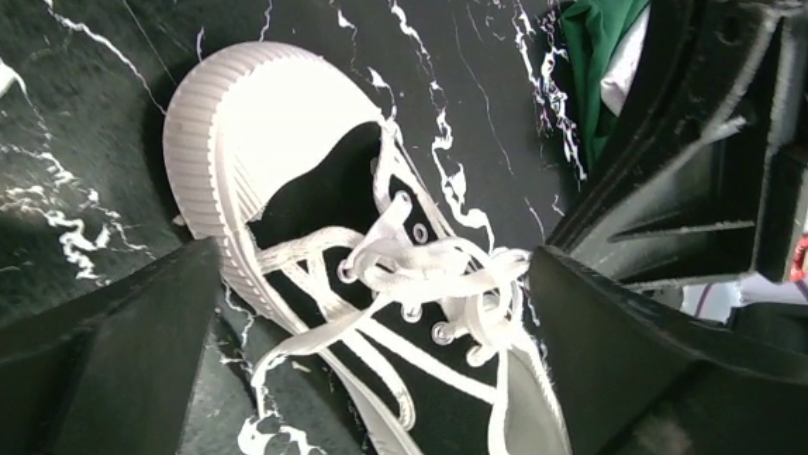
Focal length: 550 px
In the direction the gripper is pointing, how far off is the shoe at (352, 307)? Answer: 0.013 metres
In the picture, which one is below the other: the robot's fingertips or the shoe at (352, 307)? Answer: the shoe at (352, 307)
